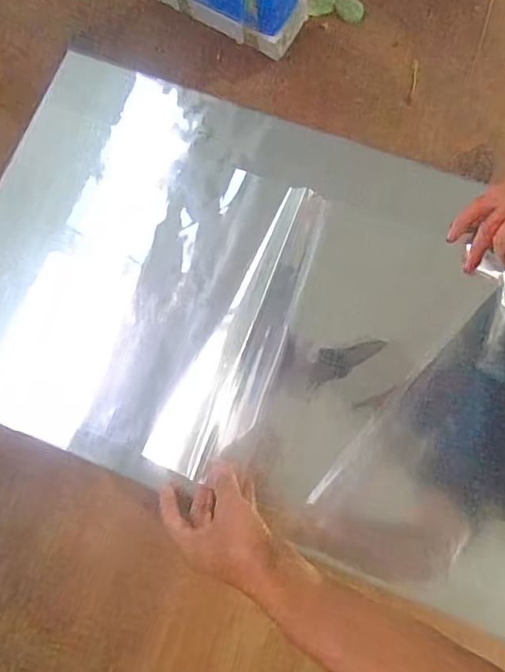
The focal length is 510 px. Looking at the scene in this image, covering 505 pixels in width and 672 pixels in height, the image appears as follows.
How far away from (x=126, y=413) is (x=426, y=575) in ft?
1.363

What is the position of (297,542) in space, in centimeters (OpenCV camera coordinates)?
(5.3, 22.9, 61.6)

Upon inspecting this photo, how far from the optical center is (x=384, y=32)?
550 mm

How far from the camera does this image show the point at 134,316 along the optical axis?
55.8 cm

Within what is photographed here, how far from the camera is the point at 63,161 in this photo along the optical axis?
1.882 ft

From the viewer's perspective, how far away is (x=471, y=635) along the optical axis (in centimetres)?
48.6

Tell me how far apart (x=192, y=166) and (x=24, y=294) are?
232mm

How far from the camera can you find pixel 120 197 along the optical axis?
22.56 inches

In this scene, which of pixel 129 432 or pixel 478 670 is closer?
pixel 478 670

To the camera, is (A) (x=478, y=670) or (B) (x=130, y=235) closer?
(A) (x=478, y=670)

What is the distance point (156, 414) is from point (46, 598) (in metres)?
0.200

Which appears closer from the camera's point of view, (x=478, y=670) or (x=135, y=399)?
(x=478, y=670)

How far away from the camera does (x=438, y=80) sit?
0.547 metres

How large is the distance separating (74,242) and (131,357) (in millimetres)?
147

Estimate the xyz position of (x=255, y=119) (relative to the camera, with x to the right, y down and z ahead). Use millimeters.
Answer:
(3, -250, 558)

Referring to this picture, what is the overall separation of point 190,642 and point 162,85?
58.6 cm

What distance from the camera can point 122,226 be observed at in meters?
0.569

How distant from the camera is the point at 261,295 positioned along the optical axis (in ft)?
1.818

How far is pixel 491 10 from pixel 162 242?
0.476 m

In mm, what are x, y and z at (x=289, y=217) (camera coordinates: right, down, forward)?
(41, -134, 548)

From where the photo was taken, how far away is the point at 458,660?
0.341 metres
